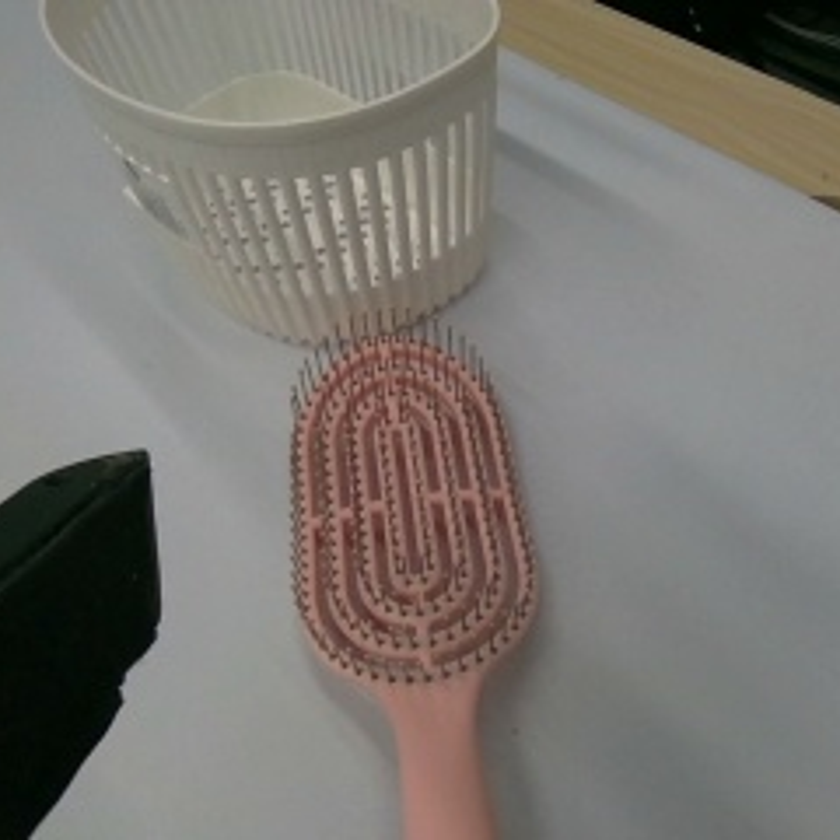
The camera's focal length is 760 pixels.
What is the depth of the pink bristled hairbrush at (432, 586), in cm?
22.4
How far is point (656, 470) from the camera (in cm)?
24.7
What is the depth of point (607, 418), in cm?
26.0
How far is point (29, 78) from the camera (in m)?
0.41
